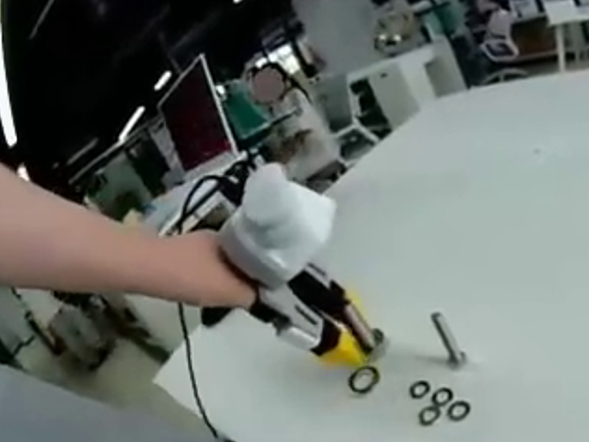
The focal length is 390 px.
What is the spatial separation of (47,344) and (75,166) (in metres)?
2.446

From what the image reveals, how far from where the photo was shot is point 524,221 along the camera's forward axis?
1.400ft

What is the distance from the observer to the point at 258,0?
206.05 inches

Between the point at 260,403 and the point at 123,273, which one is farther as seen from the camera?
the point at 260,403

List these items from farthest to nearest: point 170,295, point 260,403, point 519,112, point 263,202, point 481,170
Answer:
1. point 519,112
2. point 481,170
3. point 260,403
4. point 170,295
5. point 263,202

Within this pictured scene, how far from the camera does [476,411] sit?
0.834 feet

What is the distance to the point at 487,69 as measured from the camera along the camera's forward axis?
400.6 cm

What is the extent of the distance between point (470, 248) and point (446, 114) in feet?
2.303

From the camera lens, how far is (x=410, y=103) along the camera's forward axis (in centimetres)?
349.0

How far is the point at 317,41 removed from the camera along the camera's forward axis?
5.439m

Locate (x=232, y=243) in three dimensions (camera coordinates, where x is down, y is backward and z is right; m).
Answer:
(0.016, -0.293, -0.047)

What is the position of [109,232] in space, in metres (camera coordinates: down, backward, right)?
(0.002, -0.274, -0.140)

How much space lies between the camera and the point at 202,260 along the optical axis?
30.4 cm

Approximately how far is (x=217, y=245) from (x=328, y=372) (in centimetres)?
18.9

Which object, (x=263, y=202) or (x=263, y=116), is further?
(x=263, y=116)

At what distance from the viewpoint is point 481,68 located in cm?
397.3

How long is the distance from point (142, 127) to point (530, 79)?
17.909 feet

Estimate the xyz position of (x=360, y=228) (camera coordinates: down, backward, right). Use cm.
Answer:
(1.2, -65.5, 11.1)

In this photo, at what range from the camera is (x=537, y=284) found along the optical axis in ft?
1.078

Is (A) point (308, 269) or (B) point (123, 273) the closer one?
(B) point (123, 273)

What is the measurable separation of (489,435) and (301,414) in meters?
0.195

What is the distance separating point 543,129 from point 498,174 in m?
0.187

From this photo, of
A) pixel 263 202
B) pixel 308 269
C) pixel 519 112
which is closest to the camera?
pixel 263 202
